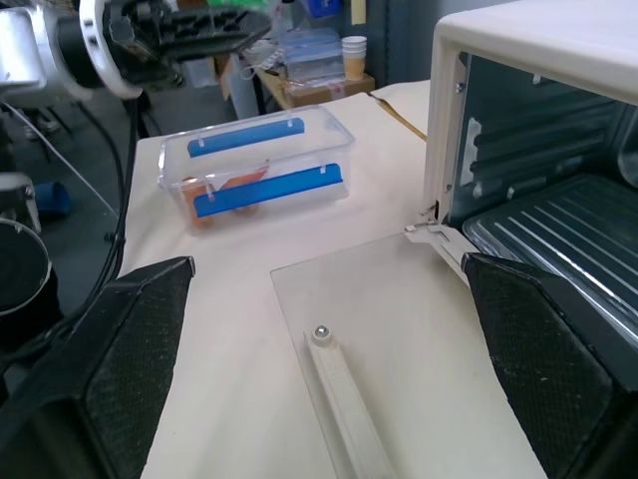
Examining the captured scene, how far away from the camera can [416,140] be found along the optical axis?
53.0cm

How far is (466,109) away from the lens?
276mm

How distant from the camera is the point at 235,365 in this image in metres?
0.281

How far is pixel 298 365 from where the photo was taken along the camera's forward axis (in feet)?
0.897

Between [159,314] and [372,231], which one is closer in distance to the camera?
[159,314]

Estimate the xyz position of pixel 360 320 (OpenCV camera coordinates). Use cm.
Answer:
(3.6, 6.4, 29.6)

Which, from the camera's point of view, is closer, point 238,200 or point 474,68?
point 474,68

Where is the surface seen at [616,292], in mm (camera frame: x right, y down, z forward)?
(197, 37, 252)

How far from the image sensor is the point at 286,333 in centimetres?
29.6

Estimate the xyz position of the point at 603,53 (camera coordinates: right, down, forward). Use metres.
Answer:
(0.124, -0.077, 0.166)

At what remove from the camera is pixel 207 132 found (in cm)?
47.3

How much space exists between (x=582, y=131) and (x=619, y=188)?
6.1 centimetres

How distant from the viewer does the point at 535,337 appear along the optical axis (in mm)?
72

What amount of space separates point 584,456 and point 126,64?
1.036 ft

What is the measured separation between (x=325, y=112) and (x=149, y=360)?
1.464 feet

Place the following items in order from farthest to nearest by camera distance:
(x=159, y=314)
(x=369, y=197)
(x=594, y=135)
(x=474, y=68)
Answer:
(x=369, y=197)
(x=594, y=135)
(x=474, y=68)
(x=159, y=314)

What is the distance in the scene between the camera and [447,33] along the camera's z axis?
24.5cm

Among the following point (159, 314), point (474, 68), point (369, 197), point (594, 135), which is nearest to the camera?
point (159, 314)

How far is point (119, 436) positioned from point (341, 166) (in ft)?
1.196

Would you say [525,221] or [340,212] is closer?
[525,221]

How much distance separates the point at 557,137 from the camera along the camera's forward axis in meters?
0.318

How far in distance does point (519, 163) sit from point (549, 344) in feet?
0.963

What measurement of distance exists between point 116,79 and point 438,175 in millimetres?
250
